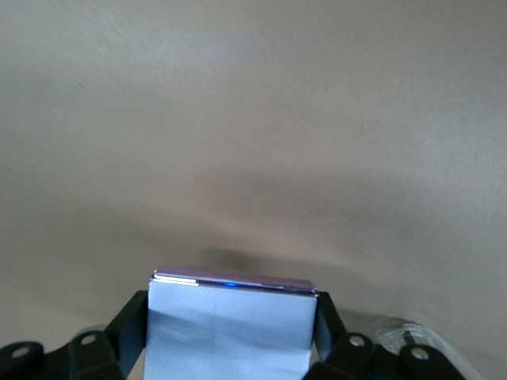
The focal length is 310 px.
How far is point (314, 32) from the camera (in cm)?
17.0
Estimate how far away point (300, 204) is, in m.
0.192
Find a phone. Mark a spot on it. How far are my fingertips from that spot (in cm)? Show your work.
Where the fingertips would meet: at (235, 302), depth: about 16.4 cm
Phone: at (224, 326), depth: about 13.3 cm
Forward = object depth - fingertip depth = 13.3 - 16.4 = -3.1 cm
Right of the fingertips: about -0.3 cm
Down from the fingertips: about -0.1 cm
Straight-line distance = sqrt(forward^2 + right^2 + down^2) = sqrt((-3.1)^2 + (-0.3)^2 + (-0.1)^2) = 3.1 cm
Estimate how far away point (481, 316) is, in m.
0.207
